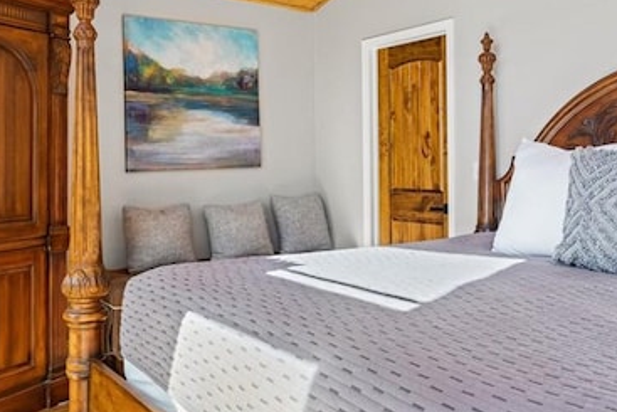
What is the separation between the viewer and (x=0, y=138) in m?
2.78

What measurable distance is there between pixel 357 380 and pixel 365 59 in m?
3.36

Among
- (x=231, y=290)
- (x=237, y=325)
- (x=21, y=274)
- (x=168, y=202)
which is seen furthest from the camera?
(x=168, y=202)

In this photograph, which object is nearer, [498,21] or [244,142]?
[498,21]

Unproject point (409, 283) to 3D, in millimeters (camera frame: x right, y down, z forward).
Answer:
(266, 202, 1724)

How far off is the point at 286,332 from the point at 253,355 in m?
0.08

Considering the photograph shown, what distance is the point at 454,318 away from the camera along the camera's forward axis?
4.46ft

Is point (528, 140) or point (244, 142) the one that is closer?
point (528, 140)

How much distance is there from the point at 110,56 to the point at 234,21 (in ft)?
3.00

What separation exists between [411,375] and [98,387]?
1252mm

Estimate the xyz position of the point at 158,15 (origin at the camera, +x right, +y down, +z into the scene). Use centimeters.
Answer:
(-92, -116, 383)

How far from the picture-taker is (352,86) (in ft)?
14.1

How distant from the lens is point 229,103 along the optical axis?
4.17 metres

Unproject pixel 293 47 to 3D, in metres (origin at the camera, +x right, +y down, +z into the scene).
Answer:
(-0.11, -1.12, 4.48)

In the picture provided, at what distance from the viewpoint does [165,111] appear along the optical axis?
3.90 m

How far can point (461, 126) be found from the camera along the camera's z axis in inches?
138

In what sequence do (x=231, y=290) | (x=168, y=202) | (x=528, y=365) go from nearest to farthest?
(x=528, y=365), (x=231, y=290), (x=168, y=202)

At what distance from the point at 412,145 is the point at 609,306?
2.68 meters

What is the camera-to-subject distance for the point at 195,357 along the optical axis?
59.8 inches

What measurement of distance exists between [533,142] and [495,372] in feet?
6.71

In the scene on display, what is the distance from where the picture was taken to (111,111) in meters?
3.70

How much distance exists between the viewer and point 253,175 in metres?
4.33

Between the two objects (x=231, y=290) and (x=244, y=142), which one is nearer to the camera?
(x=231, y=290)
